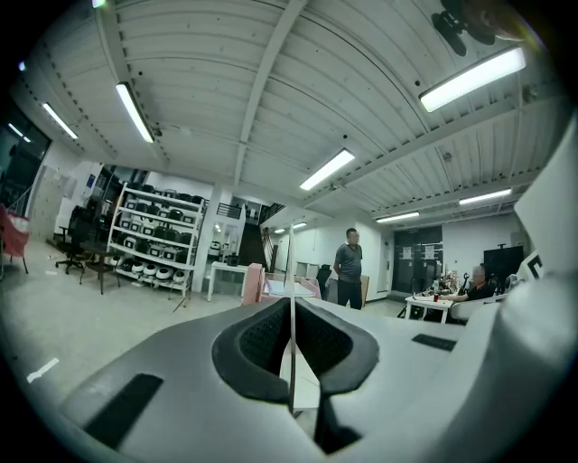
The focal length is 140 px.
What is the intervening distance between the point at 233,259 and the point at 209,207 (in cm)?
134.9

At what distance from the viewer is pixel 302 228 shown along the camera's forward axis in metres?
5.903

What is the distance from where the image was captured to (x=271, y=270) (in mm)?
4867

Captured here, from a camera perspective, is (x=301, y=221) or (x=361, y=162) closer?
(x=361, y=162)

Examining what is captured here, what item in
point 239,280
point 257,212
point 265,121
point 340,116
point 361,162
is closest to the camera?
point 340,116

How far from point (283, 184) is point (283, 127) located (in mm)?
1613

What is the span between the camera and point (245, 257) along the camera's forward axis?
4.998 meters

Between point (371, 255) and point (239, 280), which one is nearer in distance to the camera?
point (239, 280)

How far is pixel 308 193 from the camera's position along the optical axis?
3533 mm

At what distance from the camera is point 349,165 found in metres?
2.212

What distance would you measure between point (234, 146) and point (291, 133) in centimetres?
106.0

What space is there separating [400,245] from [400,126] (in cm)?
462.5

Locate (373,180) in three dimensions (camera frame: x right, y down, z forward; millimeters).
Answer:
(1701, -1035, 2446)

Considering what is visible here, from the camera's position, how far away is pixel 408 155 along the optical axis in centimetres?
141.4

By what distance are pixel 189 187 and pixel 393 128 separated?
20.400 feet

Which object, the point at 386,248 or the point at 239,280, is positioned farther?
the point at 386,248

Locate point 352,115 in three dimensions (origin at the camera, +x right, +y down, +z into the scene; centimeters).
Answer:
(76.0, -141.1, 128.0)

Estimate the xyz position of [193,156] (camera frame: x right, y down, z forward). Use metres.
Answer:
(-2.084, -1.601, 2.371)

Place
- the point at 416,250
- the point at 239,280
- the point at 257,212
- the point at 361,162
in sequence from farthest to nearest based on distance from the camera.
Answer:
the point at 257,212 > the point at 416,250 > the point at 239,280 > the point at 361,162

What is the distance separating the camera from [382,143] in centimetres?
155.1

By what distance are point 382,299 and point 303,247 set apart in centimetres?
355.6

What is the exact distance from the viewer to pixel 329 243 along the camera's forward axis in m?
4.357

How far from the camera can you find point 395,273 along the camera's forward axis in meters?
4.337
